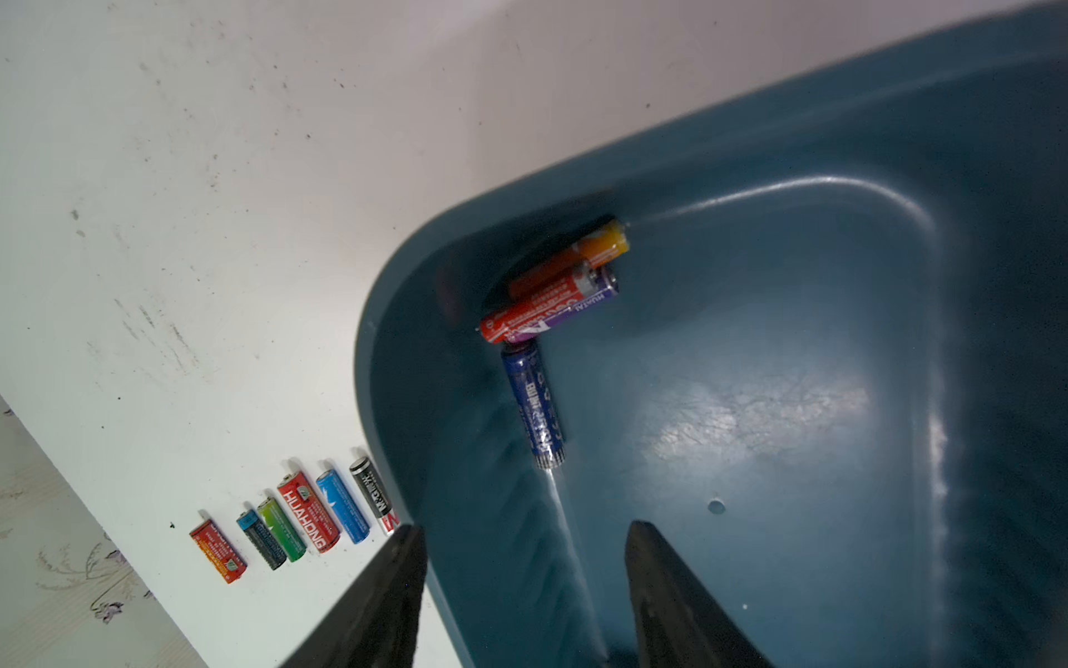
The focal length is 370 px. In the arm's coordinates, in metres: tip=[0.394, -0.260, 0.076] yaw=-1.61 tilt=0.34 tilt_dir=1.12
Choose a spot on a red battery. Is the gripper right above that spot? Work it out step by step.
Red battery: at (543, 312)
Going straight down, the gripper lands at: (578, 411)
Error right in the picture ~ -0.011 m
Error up in the picture ~ 0.042 m
Picture right, in the arm's axes = (cos(yaw), sin(yaw)) = (cos(-1.61), sin(-1.61)) = (-0.039, -0.999)
Picture up, in the arm's axes = (-sin(yaw), cos(yaw)) = (0.999, -0.039)
Move = error right * picture right + error up * picture up = -0.011 * (-0.039, -0.999) + 0.042 * (0.999, -0.039) = (0.042, 0.009) m
Goal = tip + move = (0.394, -0.260) + (0.042, 0.009) = (0.436, -0.251) m
Distance to move = sqrt(0.042**2 + 0.009**2) = 0.043 m
Lined up (within 0.02 m)? 0.043 >= 0.02, so no
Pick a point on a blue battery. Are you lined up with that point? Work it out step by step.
Blue battery: at (535, 404)
Going straight down, the gripper lands at: (578, 411)
Error right in the picture ~ -0.015 m
Error up in the picture ~ 0.004 m
Picture right, in the arm's axes = (cos(yaw), sin(yaw)) = (cos(-1.61), sin(-1.61)) = (-0.039, -0.999)
Picture up, in the arm's axes = (-sin(yaw), cos(yaw)) = (0.999, -0.039)
Move = error right * picture right + error up * picture up = -0.015 * (-0.039, -0.999) + 0.004 * (0.999, -0.039) = (0.005, 0.015) m
Goal = tip + move = (0.394, -0.260) + (0.005, 0.015) = (0.399, -0.245) m
Distance to move = sqrt(0.005**2 + 0.015**2) = 0.016 m
Lined up (within 0.02 m)? 0.016 < 0.02, so yes
